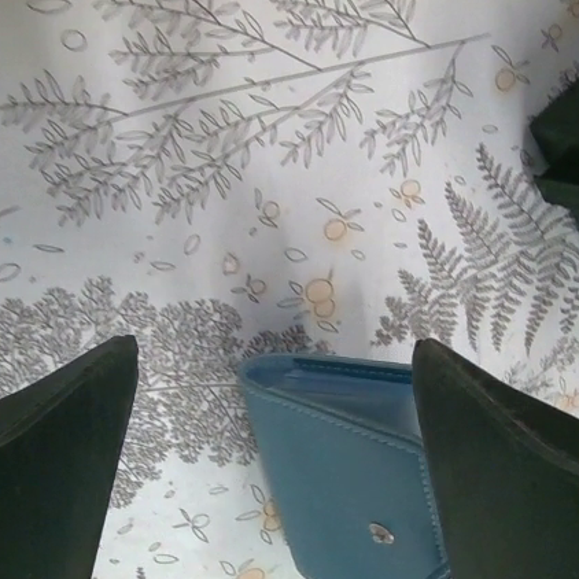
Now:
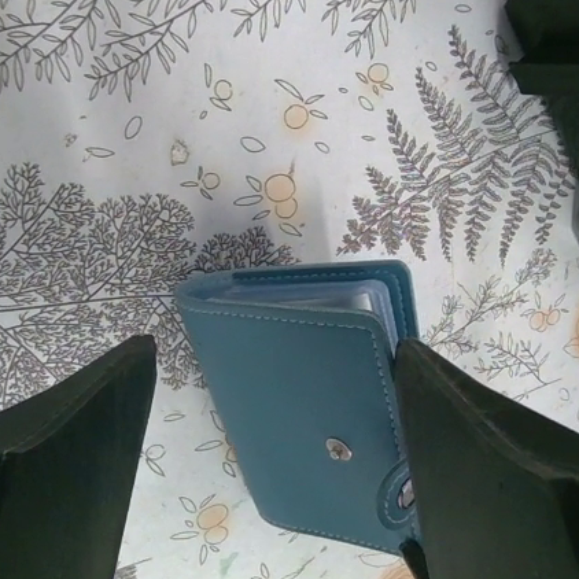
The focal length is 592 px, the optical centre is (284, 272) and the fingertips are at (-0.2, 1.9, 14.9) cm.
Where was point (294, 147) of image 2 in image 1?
[332, 255]
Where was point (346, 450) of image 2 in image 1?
[388, 535]
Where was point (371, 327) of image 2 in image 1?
[410, 436]
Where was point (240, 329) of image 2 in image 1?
[287, 415]
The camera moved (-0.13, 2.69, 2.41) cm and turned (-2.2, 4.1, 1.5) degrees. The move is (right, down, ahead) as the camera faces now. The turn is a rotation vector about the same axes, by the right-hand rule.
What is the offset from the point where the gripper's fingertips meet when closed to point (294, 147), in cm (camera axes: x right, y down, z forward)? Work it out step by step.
Match in image 1: (332, 255)
Lens distortion: small
Without the rotation = (332, 255) rotated by (2.2, -4.1, -1.5) degrees = (289, 232)
Shift in y = 232 - 147 = 85 px
Pixels from centre = 232 - 272 = -40 px
Depth = (focal length × move down - pixels from centre × move ahead) / shift = (592 × 2.69 - (-40) × 2.41) / 85 = (1592.48 - (-96.4)) / 85 = 1688.88 / 85 = 19.9 cm
Right of the camera = (x - centre x) × depth / focal length = (294 - 284) × 19.9 / 592 = 0.3 cm
Down from the camera = (y - centre y) × depth / focal length = (147 - 272) × 19.9 / 592 = -4.2 cm
From the fingertips = (right, down, depth) - fingertips = (0.3, -4.2, 19.9) - (-0.2, 1.9, 14.9) = (0.5, -6.1, 5.0) cm
Is that point where the fingertips would close? no
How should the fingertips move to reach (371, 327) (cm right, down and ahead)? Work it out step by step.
Match in image 1: (410, 436)
Lens distortion: small
Without the rotation = (410, 436) rotated by (2.2, -4.1, -1.5) degrees = (369, 407)
Shift in y = 407 - 327 = 80 px
Pixels from centre = 407 - 272 = 135 px
Depth = (focal length × move down - pixels from centre × move ahead) / shift = (592 × 2.69 - 135 × 2.41) / 80 = (1592.48 - 325.35) / 80 = 1267.13 / 80 = 15.8 cm
Right of the camera = (x - centre x) × depth / focal length = (371 - 284) × 15.8 / 592 = 2.3 cm
Down from the camera = (y - centre y) × depth / focal length = (327 - 272) × 15.8 / 592 = 1.5 cm
From the fingertips = (right, down, depth) - fingertips = (2.3, 1.5, 15.8) - (-0.2, 1.9, 14.9) = (2.5, -0.4, 0.9) cm
Is that point where the fingertips would close? maybe
